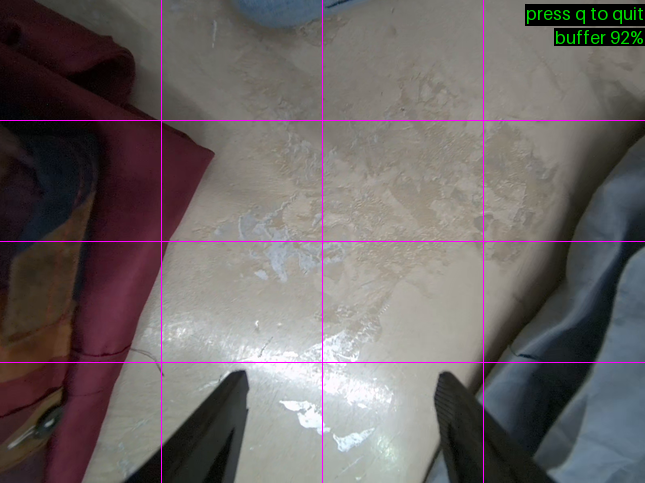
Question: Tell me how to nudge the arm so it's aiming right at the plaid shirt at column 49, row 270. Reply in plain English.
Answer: Shift it 10.9 centimetres to the left and 3.0 centimetres up.

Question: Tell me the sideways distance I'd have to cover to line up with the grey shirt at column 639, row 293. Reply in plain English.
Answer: About 18.6 centimetres to the right, I think.

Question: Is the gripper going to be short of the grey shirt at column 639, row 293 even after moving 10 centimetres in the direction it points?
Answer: Nope.

